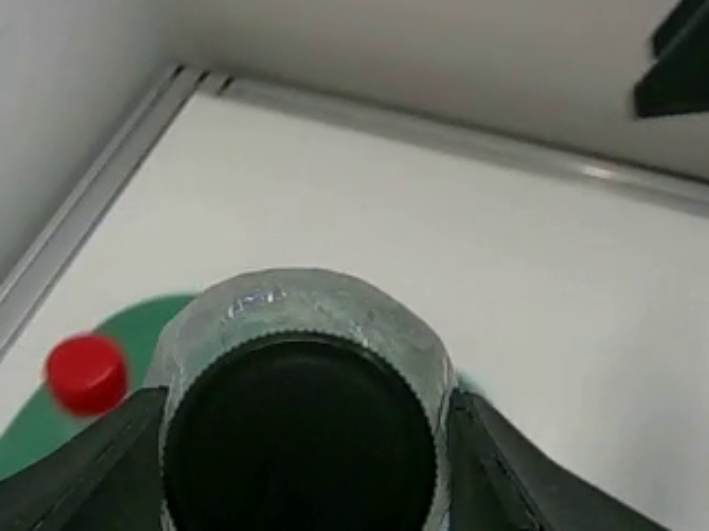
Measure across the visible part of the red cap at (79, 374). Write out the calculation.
True size ≈ 3.0 cm
Edge pixels: (47, 374), (126, 374)
Size in pixels = 126 − 47 = 79 px
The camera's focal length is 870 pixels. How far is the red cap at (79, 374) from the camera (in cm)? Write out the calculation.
Depth = focal length × true size / size in pixels = 870 × 3.0 / 79 = 33.0 cm
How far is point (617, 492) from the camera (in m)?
0.60
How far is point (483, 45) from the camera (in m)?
0.80
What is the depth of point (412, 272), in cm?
72.5
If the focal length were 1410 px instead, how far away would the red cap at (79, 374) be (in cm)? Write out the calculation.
Depth = focal length × true size / size in pixels = 1410 × 3.0 / 79 = 53.5 cm
